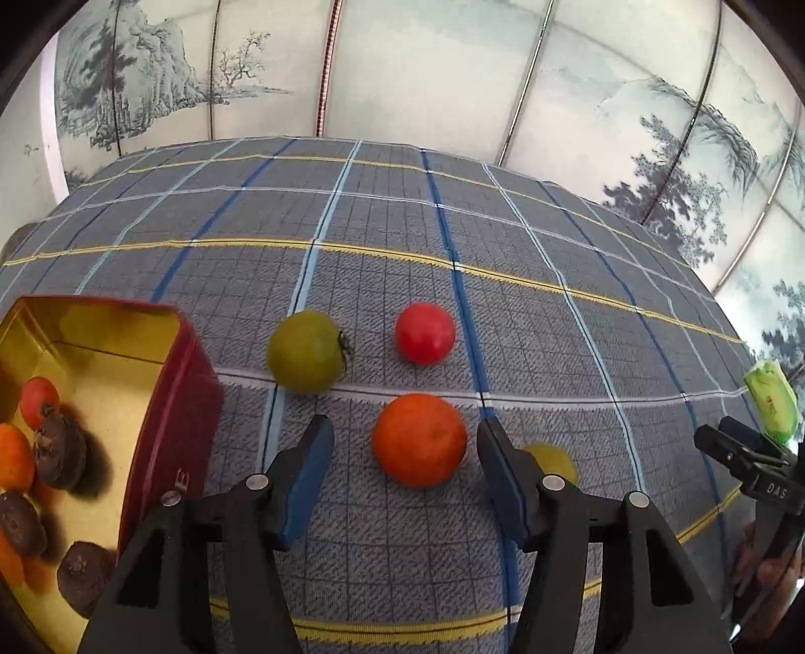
Prompt: Which way, right or left in the camera's view, would the yellow-green fruit at <554, 462> move if kicked on the side turned away from the red fruit at <426, 328>?
(A) right
(B) left
Response: (B)

Prompt: If the image were wrongly displayed as its mirror image, which way would one look from the yellow-green fruit at <554, 462> to find the red fruit at <426, 328>, right or left?
(A) right
(B) left
Response: (A)

Prompt: Cutting away the image from the top down, is the yellow-green fruit at <554, 462> gone before the green fruit at <306, 352>?
(A) yes
(B) no
Response: (B)

Prompt: If a sensor reports each object's distance from the lens in meters, which reading would be lower, the red fruit at <426, 328> or the orange fruit at <420, 432>?
(A) the orange fruit
(B) the red fruit
Response: (A)

Prompt: Cropping away the upper part of the picture bit by bit, which of the orange fruit at <420, 432> or the red fruit at <426, 328> is the last to remain?
(A) the orange fruit
(B) the red fruit
Response: (A)

